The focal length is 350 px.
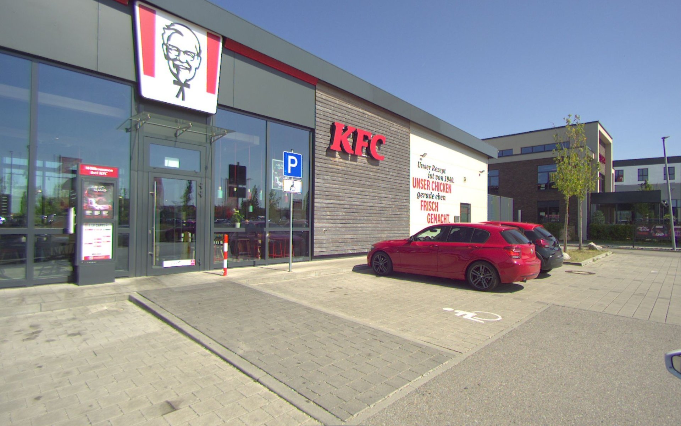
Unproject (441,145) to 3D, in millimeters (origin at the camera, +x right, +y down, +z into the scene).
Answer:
(4884, -3360, 17426)

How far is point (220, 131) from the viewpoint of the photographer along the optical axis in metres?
8.31

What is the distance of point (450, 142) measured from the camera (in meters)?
18.2

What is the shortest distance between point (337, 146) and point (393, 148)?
3577 mm

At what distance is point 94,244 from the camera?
683 centimetres

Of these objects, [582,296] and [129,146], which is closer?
[582,296]

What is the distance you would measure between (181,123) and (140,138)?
95cm

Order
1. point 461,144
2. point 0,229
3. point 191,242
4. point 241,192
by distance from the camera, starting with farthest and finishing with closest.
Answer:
point 461,144 > point 241,192 > point 191,242 > point 0,229

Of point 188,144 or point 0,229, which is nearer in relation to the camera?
point 0,229

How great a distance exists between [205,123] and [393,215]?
8.19 meters

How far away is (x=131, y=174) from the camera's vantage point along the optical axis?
7.53 meters

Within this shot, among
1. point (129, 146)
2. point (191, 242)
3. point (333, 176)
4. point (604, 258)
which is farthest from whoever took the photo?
point (604, 258)

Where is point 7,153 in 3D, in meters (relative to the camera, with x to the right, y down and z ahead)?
(-6.08, -1.08, 6.32)

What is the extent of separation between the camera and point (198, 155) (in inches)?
341

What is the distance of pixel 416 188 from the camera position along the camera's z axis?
623 inches

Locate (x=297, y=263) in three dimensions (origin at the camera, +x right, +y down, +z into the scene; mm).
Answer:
(-1259, 1282, 9725)

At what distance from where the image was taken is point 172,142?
26.9 ft

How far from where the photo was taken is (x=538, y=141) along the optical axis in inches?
1278

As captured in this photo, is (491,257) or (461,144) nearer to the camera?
(491,257)

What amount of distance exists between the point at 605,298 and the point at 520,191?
25.8 m

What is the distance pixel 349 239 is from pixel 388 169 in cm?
351

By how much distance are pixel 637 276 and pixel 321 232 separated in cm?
902

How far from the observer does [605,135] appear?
33.8 m
